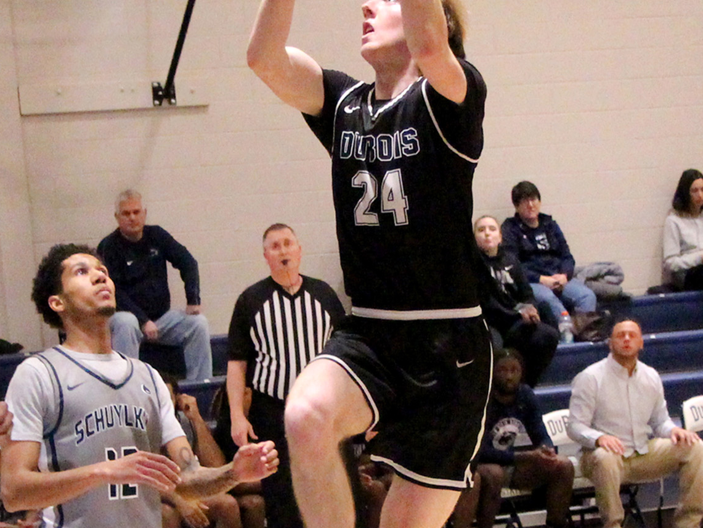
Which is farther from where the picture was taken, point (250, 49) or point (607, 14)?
point (607, 14)

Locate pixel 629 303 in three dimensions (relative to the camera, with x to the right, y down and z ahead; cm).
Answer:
(196, 28, 2441)

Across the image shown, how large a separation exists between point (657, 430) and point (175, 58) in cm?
494

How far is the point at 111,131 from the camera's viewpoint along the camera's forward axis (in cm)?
2324

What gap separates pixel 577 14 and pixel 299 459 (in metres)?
18.1

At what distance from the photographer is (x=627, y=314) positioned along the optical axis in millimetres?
24322

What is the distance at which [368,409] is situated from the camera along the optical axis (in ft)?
26.2

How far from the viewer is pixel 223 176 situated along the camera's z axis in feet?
78.0

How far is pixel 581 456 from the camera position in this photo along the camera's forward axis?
776 inches

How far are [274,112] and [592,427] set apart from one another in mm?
5120

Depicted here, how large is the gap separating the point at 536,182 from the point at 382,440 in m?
17.3

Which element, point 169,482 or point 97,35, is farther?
point 97,35

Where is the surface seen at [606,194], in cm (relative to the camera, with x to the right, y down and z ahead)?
(189, -51, 2566)

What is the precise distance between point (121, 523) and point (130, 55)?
14.6 m

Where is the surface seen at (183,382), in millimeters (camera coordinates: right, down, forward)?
(-1038, 734, 21532)

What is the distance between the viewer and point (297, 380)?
779 cm

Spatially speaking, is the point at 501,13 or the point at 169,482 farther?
the point at 501,13

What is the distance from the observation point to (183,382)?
21.5 metres

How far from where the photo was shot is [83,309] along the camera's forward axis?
927 centimetres

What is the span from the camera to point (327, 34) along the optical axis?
24180mm

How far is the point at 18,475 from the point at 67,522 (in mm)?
226
